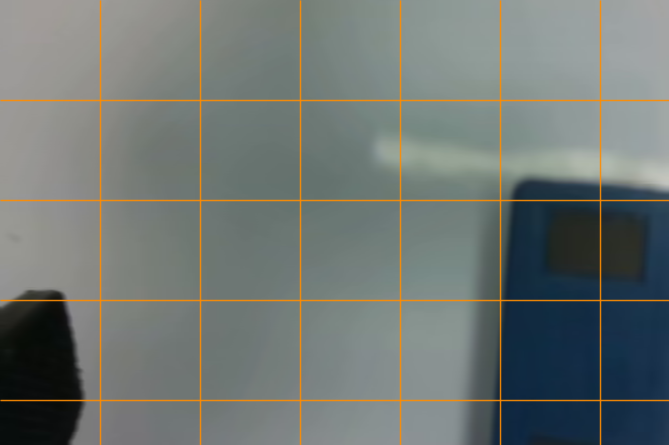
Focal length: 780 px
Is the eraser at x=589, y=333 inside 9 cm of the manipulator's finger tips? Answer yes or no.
No.
